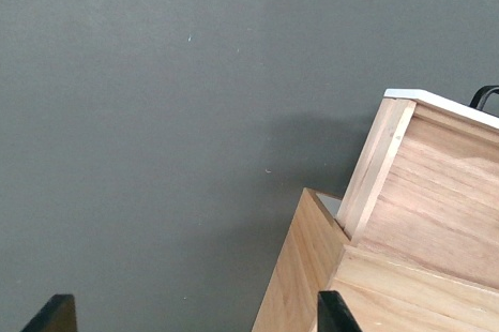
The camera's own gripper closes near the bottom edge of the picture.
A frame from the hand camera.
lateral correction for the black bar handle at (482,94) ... Right
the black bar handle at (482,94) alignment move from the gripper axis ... Right by 0.261 meters, then up by 0.108 meters
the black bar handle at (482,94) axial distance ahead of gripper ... 0.249 meters
